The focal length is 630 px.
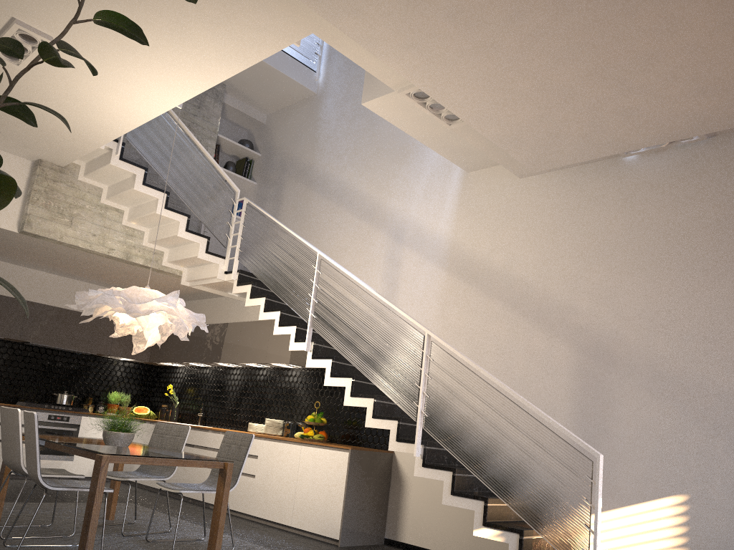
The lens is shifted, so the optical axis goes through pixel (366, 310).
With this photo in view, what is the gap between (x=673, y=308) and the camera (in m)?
4.79

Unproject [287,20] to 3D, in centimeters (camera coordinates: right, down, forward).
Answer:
(-51, -185, 406)

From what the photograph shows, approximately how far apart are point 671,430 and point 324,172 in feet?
17.0

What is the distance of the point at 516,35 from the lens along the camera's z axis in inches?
148

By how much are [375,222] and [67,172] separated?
11.5ft

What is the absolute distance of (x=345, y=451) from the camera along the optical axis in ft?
19.6

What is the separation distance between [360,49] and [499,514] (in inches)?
134

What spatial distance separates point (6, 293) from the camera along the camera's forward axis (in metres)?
8.45

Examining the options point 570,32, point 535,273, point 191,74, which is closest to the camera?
point 570,32

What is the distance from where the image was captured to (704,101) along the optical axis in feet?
13.8

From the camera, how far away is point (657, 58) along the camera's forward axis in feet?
12.5

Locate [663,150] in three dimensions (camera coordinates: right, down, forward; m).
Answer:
(2.39, -1.28, 5.11)

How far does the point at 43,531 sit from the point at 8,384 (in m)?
4.22

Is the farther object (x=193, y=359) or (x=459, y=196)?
(x=193, y=359)

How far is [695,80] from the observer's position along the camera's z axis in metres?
3.99

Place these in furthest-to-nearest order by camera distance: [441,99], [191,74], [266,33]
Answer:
[191,74] > [441,99] > [266,33]

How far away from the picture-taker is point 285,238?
267 inches

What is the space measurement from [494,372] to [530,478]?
158cm

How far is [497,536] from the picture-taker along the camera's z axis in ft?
14.4

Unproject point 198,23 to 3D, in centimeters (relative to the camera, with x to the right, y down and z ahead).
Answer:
(-111, -190, 420)

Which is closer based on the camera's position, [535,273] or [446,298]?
[535,273]

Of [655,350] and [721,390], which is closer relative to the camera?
[721,390]

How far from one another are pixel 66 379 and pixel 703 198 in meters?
8.14
